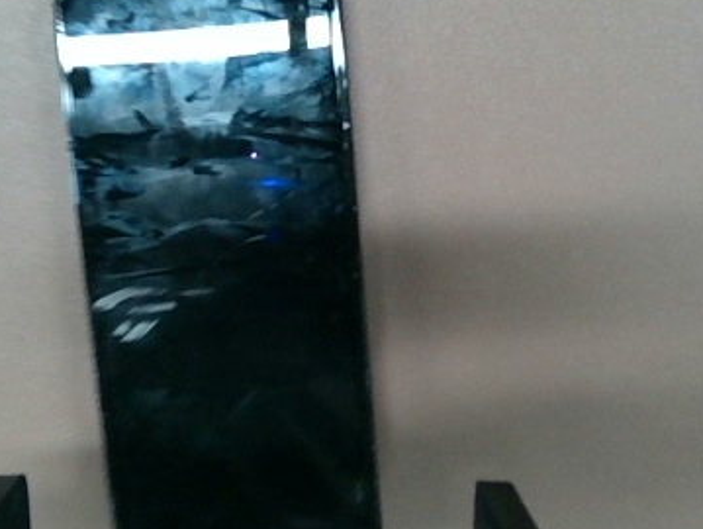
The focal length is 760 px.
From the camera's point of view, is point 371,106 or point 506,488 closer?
point 506,488

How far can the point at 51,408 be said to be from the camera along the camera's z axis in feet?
0.68

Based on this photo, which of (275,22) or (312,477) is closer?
(275,22)

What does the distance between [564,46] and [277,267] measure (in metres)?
0.10

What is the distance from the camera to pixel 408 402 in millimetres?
217

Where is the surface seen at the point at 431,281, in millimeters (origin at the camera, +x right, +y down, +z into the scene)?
(22, 4, 211)

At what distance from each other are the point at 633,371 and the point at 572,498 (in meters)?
0.04

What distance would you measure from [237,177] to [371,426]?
74mm

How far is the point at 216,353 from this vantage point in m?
0.19

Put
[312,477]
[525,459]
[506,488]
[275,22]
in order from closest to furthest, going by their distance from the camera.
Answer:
[506,488] → [275,22] → [312,477] → [525,459]

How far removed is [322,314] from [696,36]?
127mm

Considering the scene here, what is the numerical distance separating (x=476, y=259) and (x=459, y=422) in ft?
0.15

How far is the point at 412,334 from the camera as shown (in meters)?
0.21

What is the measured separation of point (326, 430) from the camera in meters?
0.20

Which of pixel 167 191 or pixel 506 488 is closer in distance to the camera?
pixel 506 488

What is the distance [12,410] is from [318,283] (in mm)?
93

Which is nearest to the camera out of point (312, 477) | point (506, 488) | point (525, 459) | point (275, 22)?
point (506, 488)

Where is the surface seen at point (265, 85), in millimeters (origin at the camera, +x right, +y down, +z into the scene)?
(-21, -44, 183)

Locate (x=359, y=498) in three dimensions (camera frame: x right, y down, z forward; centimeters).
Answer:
(0.2, 6.1, 20.3)

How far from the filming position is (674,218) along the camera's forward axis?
0.22m

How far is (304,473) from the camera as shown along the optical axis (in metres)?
0.20

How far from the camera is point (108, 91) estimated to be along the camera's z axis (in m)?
0.18

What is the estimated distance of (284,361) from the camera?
0.20 meters
